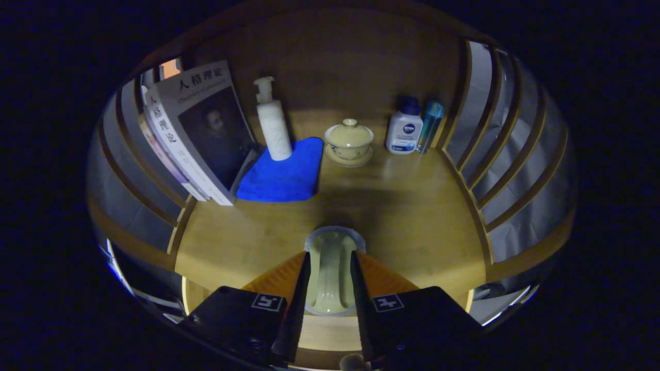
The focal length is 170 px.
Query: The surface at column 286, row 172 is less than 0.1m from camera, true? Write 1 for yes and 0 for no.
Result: 0
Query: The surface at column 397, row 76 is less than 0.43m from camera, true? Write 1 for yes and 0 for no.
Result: 1
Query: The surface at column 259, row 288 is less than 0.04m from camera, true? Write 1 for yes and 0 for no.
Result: 0
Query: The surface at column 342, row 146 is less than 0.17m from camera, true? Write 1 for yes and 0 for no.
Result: 0
